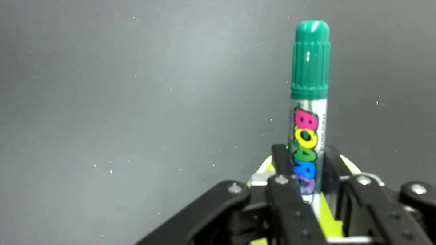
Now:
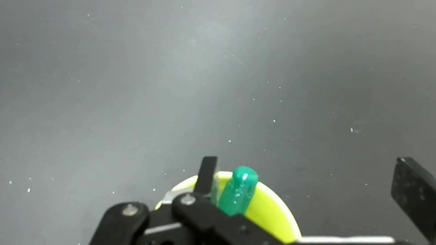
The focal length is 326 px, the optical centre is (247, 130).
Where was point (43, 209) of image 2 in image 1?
[126, 187]
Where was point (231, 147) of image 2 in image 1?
[273, 125]
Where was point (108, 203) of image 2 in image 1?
[178, 179]
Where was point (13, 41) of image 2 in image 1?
[75, 46]
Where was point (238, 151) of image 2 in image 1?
[280, 128]
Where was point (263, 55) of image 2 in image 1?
[289, 42]
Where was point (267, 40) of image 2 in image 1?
[291, 27]
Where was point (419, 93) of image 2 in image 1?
[434, 66]
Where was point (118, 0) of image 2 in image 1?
[156, 2]
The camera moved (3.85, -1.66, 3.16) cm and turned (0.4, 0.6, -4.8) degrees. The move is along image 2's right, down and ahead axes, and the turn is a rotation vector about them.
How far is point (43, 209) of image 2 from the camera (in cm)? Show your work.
Match in image 1: (126, 187)
Lens distortion: small
Corrected for the turn = (126, 187) rotated by (-0.4, -0.6, 4.8) degrees = (117, 179)
Parallax in x = 117 − 43 = 74 px
Pixels from centre = 117 − 247 = -130 px
Depth = (focal length × move right − pixels from centre × move ahead) / parallax = (326 × 3.85 − (-130) × 3.16) / 74 = (1255.1 − (-410.8)) / 74 = 1665.9 / 74 = 22.5 cm
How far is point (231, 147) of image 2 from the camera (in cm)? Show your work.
Match in image 1: (273, 125)
Lens distortion: small
Corrected for the turn = (273, 125) rotated by (-0.4, -0.6, 4.8) degrees = (270, 129)
Parallax in x = 270 − 231 = 39 px
Pixels from centre = 270 − 247 = 23 px
Depth = (focal length × move right − pixels from centre × move ahead) / parallax = (326 × 3.85 − 23 × 3.16) / 39 = (1255.1 − 72.68) / 39 = 1182.42 / 39 = 30.3 cm
